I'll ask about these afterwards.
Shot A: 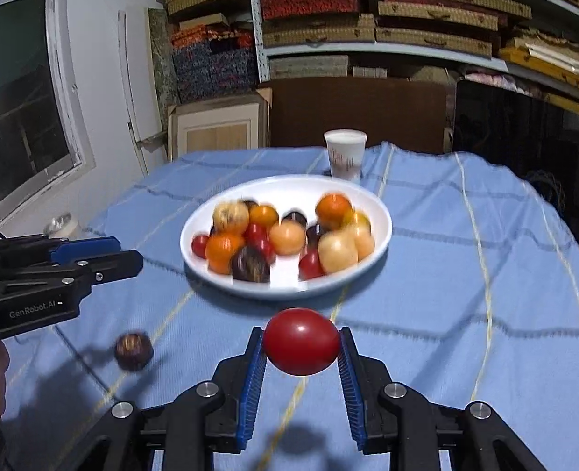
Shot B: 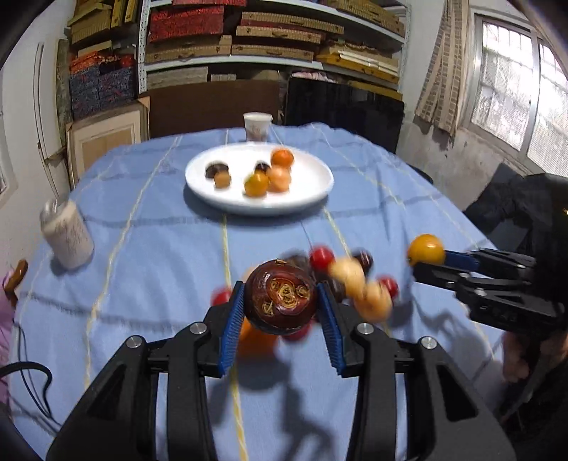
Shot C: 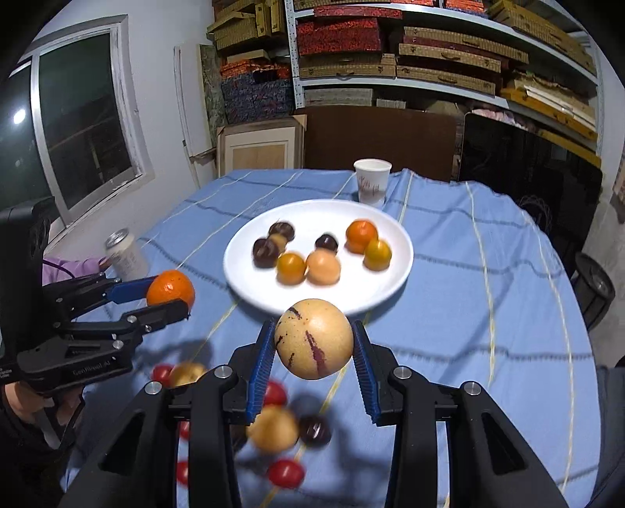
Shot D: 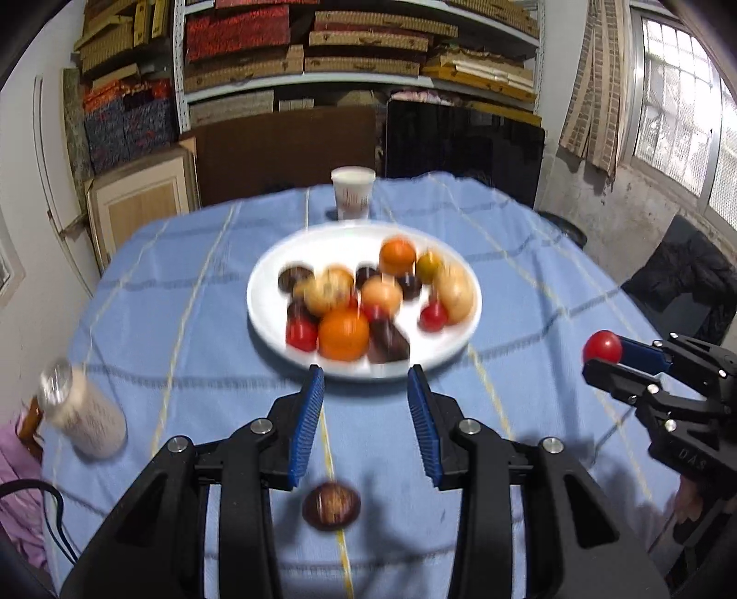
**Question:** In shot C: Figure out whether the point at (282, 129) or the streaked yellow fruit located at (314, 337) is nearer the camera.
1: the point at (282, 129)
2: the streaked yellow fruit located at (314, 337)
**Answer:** 2

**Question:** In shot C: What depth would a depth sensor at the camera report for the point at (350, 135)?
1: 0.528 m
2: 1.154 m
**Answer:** 2

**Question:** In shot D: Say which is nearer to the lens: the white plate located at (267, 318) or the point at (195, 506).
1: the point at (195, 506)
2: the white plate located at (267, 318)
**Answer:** 1

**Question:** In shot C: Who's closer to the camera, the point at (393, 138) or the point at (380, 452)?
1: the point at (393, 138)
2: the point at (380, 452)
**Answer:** 2

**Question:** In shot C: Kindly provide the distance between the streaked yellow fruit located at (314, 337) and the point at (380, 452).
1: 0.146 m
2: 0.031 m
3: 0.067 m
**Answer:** 1

